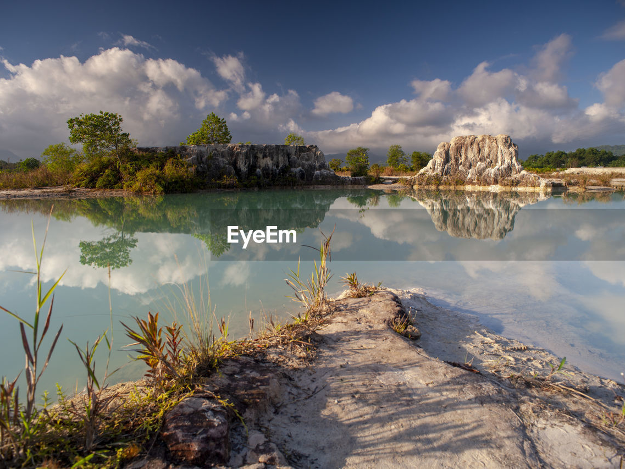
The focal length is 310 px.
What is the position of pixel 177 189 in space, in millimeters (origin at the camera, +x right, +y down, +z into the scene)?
(-11548, -3887, 26904)

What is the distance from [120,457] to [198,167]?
32.3 metres

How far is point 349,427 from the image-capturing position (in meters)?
2.03

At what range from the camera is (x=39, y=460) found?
148 cm

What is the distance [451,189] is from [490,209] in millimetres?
18255

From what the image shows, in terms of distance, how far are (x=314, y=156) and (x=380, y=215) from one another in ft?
81.9

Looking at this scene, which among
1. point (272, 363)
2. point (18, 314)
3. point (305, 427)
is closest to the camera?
point (305, 427)

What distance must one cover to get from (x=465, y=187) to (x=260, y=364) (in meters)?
35.8

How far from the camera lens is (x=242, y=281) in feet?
18.4

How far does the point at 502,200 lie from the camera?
69.4ft

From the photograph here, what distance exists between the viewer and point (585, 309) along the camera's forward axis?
4620mm

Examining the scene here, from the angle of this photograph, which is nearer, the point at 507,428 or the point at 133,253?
the point at 507,428

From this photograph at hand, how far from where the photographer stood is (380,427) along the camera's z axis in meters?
2.01

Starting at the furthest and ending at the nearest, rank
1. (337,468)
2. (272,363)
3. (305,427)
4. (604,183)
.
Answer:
(604,183), (272,363), (305,427), (337,468)

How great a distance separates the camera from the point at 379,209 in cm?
1725

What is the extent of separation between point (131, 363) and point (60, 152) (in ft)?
137

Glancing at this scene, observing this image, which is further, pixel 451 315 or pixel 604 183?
pixel 604 183

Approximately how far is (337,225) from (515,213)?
917 centimetres

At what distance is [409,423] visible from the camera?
2.03m

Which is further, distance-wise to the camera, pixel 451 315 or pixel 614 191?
pixel 614 191

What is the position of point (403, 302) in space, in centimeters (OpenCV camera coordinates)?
(133, 98, 454)

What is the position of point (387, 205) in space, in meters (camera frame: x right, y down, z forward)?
(4.62, -1.77, 19.16)

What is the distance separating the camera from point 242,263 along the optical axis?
679 centimetres
